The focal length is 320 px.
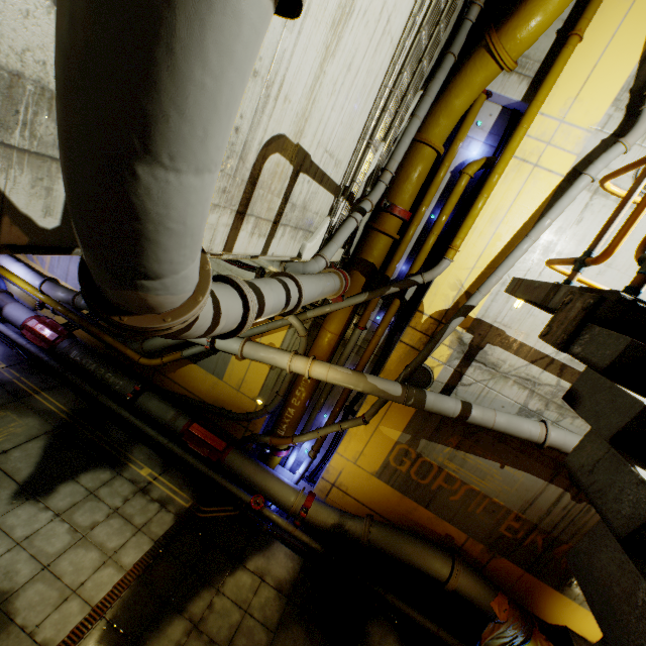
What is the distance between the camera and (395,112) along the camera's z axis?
6309mm

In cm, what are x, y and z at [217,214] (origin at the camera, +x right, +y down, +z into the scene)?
(-98, -101, 299)

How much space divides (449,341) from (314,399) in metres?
4.48

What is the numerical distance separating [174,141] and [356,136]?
16.1ft

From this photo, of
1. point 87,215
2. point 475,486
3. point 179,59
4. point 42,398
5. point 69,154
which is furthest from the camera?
point 42,398

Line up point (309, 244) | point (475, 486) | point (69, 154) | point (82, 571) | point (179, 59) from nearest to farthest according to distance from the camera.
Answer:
point (179, 59), point (69, 154), point (309, 244), point (82, 571), point (475, 486)

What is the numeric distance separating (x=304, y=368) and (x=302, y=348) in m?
1.06

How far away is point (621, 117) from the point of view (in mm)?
6645

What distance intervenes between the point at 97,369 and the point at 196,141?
39.3 feet

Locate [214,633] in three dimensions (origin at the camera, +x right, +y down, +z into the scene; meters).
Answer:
(-2.15, 6.16, 6.41)

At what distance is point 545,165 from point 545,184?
1.33 feet

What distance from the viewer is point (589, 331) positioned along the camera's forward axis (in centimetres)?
207

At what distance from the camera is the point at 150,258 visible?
1.29 meters

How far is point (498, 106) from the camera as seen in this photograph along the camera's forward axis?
758cm

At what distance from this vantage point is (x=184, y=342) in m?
10.1

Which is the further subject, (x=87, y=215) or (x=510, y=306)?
(x=510, y=306)

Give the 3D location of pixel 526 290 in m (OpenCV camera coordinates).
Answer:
(2.27, -0.37, 3.60)

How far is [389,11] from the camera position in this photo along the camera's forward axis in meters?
4.03

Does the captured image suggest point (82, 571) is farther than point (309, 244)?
Yes

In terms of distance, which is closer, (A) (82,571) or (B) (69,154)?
(B) (69,154)

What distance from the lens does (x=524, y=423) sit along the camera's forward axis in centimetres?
714

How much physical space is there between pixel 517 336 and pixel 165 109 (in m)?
8.77

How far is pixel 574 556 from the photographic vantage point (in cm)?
136
